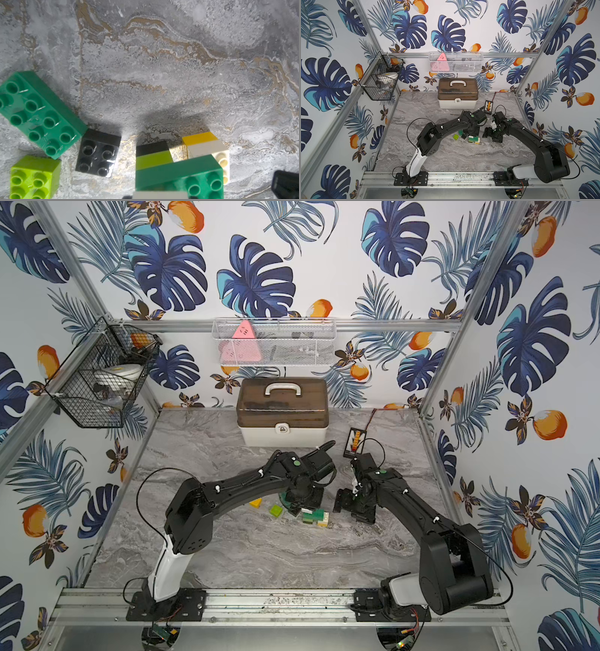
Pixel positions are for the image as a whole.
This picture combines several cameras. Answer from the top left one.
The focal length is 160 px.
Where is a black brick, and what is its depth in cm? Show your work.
Pixel: (98, 152)
Endpoints: (79, 149), (116, 157)
Apparent size = √((116 − 79)² + (157 − 149)²) = 38 px
Real size ≈ 3.1 cm
Distance from the camera = focal length × real size / apparent size = 160 × 3.1 / 38 = 13.1 cm
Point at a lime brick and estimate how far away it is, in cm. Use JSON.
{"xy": [34, 178], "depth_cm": 13.6}
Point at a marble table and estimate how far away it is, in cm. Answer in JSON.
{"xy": [207, 56], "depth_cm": 14.6}
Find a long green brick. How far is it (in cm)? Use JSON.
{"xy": [35, 112], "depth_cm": 12.4}
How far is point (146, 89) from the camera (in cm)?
14.8
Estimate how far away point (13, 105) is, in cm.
12.0
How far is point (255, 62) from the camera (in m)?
0.153
